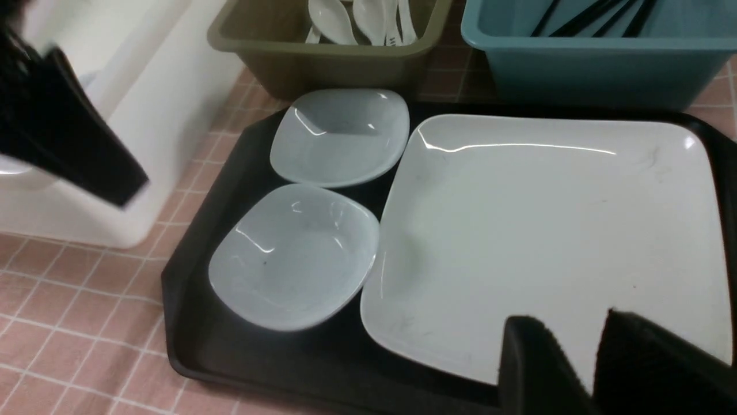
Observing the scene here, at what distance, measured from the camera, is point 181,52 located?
1.678 feet

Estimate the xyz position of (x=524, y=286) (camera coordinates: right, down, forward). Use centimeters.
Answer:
(11.2, 5.3, 40.2)

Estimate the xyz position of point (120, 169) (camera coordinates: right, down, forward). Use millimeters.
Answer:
(-135, -25, 274)

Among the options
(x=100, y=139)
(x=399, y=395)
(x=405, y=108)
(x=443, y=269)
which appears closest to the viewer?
(x=100, y=139)

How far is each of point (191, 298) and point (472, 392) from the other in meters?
0.239

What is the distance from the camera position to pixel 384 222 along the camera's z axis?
452 millimetres

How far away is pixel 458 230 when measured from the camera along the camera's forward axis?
44.1cm

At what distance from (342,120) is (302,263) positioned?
6.61 inches

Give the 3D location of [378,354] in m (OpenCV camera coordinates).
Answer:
(0.000, 0.102, 0.391)

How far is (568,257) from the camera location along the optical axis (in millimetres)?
409

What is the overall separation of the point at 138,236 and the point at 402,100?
0.284 meters

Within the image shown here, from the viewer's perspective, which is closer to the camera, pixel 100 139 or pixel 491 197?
pixel 100 139

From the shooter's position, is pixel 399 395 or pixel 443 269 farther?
pixel 443 269

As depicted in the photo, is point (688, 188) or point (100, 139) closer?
point (100, 139)

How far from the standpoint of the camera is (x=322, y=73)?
0.521 meters

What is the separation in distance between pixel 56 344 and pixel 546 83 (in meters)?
0.489

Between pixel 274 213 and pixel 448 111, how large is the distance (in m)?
0.199

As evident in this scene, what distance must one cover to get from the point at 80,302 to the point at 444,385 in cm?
33.7

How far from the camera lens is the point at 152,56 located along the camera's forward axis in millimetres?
460

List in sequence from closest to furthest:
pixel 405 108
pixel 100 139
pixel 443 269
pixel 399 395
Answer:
pixel 100 139, pixel 399 395, pixel 443 269, pixel 405 108

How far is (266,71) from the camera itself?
541 mm

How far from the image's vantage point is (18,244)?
534mm

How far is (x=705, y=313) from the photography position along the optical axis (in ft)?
1.195
